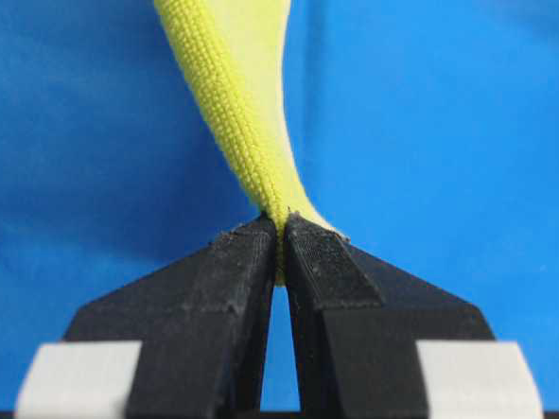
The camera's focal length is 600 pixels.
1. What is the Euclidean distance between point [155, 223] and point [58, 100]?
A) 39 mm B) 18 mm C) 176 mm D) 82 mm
D) 82 mm
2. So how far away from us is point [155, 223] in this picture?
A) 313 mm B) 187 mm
A) 313 mm
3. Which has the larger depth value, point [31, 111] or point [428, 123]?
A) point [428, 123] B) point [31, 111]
A) point [428, 123]
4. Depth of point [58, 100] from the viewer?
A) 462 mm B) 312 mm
B) 312 mm
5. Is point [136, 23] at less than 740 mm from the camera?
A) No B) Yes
B) Yes
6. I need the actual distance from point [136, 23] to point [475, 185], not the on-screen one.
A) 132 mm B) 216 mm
B) 216 mm
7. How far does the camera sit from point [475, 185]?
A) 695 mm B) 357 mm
B) 357 mm
